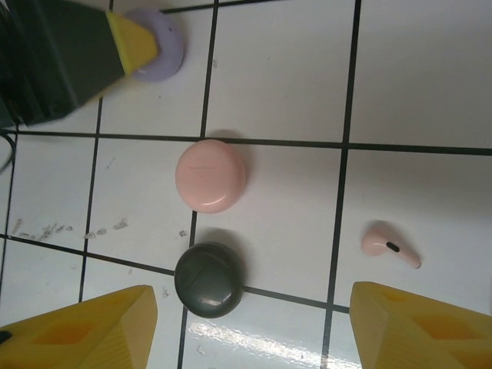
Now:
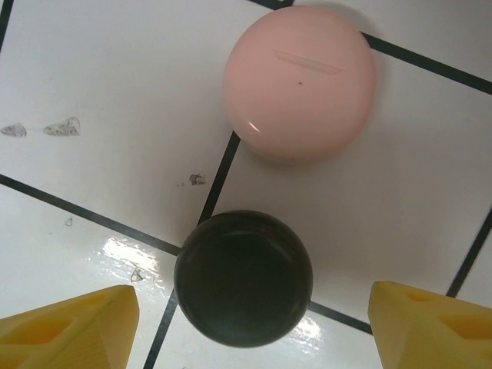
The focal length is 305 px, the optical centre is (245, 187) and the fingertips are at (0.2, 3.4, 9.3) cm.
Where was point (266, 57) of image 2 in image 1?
[186, 170]
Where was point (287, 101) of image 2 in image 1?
[200, 186]
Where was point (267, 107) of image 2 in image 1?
[193, 191]
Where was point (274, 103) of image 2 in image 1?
[195, 188]
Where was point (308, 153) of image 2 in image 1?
[218, 206]
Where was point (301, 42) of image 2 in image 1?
[198, 158]
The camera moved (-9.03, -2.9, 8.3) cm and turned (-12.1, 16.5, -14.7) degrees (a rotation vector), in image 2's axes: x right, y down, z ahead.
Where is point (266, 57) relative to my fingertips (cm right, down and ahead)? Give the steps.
In image 1: (186, 170)
Lens distortion: small
With the camera's turn undone = (186, 170) rotated by (12.1, -16.5, 14.7) degrees = (99, 69)
Shift in x = 99 − 266 = -167 px
Pixels from centre = 99 − 245 = -146 px
Depth = (focal length × move right − pixels from centre × move ahead) / shift = (305 × (-9.03) − (-146) × 8.3) / (-167) = (-2754.15 − (-1211.8)) / (-167) = -1542.35 / (-167) = 9.2 cm
Right of the camera = (x − centre x) × depth / focal length = (266 − 245) × 9.2 / 305 = 0.6 cm
Down from the camera = (y − centre y) × depth / focal length = (57 − 187) × 9.2 / 305 = -3.9 cm
Offset = (right, down, depth) − fingertips = (0.6, -3.9, 9.2) − (0.2, 3.4, 9.3) = (0.4, -7.3, -0.1) cm
If I closed now, would that point be between the fingertips? no
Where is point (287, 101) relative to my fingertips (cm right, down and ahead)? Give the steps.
In image 1: (200, 186)
Lens distortion: small
With the camera's turn undone = (200, 186) rotated by (12.1, -16.5, 14.7) degrees = (112, 93)
Shift in x = 112 − 287 = -175 px
Pixels from centre = 112 − 245 = -133 px
Depth = (focal length × move right − pixels from centre × move ahead) / shift = (305 × (-9.03) − (-133) × 8.3) / (-175) = (-2754.15 − (-1103.9)) / (-175) = -1650.25 / (-175) = 9.4 cm
Right of the camera = (x − centre x) × depth / focal length = (287 − 245) × 9.4 / 305 = 1.3 cm
Down from the camera = (y − centre y) × depth / focal length = (101 − 187) × 9.4 / 305 = -2.7 cm
Offset = (right, down, depth) − fingertips = (1.3, -2.7, 9.4) − (0.2, 3.4, 9.3) = (1.1, -6.1, 0.1) cm
If I closed now, would that point be between the fingertips? no
